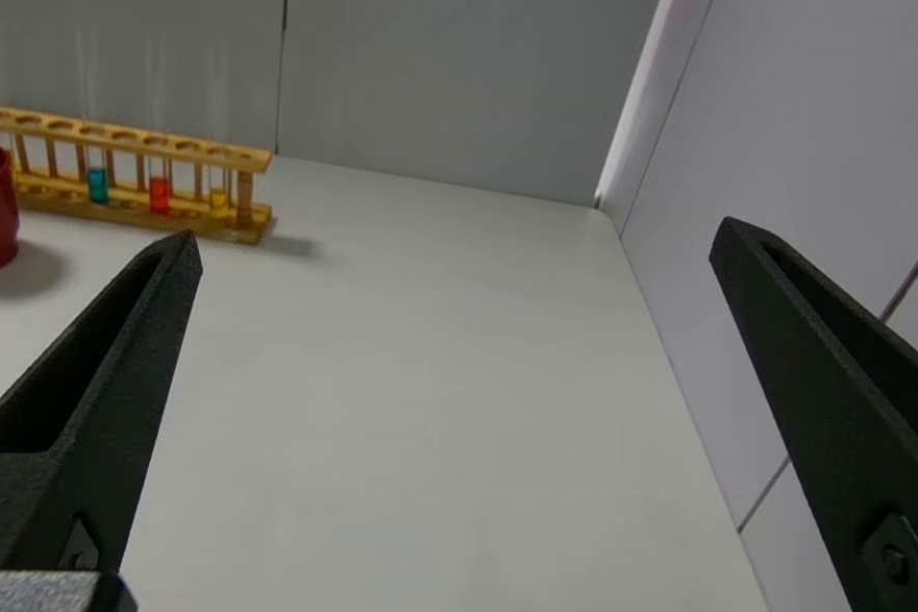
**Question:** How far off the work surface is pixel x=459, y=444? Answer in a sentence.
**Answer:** Its height is 0.0 inches.

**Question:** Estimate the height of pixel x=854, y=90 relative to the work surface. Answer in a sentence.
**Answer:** Its height is 10.6 inches.

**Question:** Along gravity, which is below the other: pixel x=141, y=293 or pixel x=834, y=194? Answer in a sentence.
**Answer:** Pixel x=834, y=194 is lower.

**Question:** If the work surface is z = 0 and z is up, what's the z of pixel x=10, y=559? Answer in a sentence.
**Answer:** Its height is 11.4 inches.

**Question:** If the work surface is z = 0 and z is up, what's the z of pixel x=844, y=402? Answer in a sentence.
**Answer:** It's 11.8 inches up.

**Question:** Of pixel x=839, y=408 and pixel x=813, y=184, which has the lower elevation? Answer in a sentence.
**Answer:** It's pixel x=813, y=184.

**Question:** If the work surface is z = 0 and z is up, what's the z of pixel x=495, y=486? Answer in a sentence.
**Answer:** It's 0.0 inches up.

